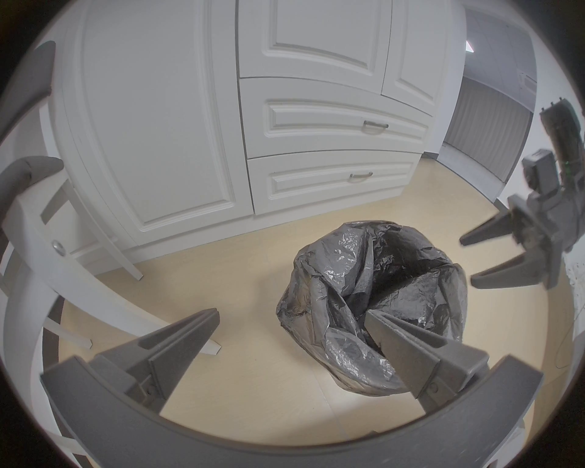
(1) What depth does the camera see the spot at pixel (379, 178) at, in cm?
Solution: 59.0
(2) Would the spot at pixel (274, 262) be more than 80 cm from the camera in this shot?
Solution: no
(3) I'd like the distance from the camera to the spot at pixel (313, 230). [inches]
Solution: 22.3
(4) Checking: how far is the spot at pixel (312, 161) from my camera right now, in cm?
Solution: 43.2
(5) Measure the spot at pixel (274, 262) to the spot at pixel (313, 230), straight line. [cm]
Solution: 19.1
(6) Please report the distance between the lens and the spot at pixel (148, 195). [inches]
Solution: 12.1
